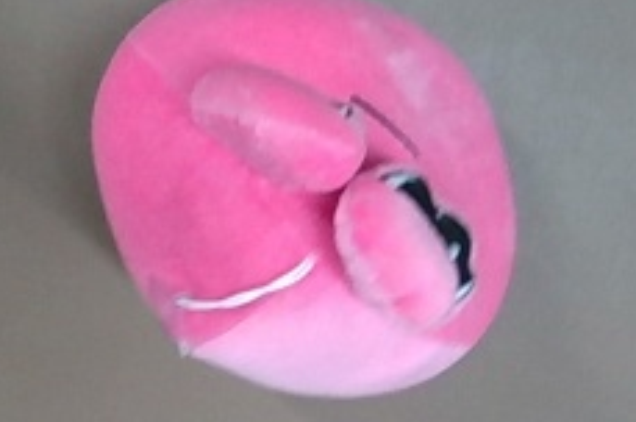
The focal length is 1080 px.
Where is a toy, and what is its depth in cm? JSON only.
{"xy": [301, 167], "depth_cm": 35.2}
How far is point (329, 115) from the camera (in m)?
0.350
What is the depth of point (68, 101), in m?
0.520
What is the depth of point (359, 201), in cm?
35.3
